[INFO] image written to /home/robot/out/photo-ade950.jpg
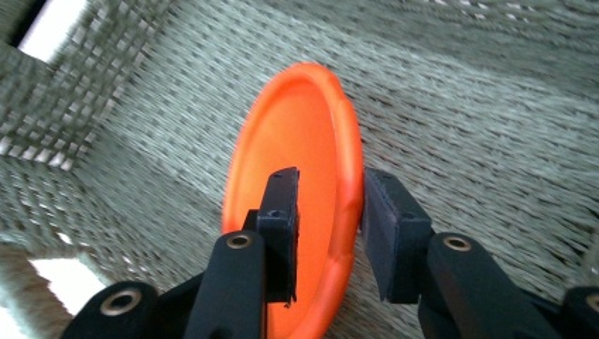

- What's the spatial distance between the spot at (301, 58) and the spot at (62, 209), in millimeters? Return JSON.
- {"value_mm": 211}
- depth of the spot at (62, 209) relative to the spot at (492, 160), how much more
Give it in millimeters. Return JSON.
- {"value_mm": 42}
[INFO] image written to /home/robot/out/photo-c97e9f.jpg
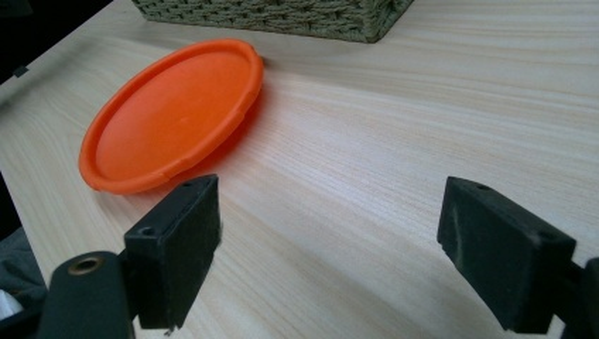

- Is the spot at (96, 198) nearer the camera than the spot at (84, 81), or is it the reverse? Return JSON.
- {"value": "spot at (96, 198)"}
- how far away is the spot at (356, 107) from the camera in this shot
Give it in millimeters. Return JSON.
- {"value_mm": 181}
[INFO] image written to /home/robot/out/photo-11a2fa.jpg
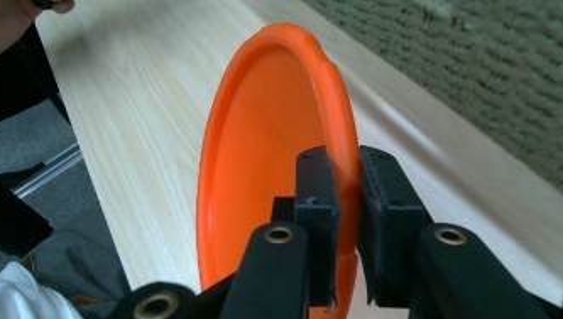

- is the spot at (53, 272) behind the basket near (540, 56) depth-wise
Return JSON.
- {"value": true}
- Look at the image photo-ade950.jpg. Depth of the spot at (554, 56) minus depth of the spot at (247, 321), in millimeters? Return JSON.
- {"value_mm": 132}
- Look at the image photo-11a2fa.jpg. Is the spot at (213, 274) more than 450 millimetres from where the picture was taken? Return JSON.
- {"value": false}
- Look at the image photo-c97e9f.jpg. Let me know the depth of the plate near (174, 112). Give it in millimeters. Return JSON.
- {"value_mm": 243}
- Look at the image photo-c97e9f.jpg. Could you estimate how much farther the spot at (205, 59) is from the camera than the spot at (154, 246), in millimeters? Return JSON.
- {"value_mm": 196}
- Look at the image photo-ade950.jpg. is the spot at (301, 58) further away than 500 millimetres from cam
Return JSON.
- {"value": false}
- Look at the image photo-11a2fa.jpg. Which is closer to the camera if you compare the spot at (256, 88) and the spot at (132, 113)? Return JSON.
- {"value": "spot at (256, 88)"}
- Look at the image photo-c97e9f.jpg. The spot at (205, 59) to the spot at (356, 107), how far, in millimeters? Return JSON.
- {"value_mm": 148}
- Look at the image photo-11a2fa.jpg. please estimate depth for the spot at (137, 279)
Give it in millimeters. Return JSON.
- {"value_mm": 260}
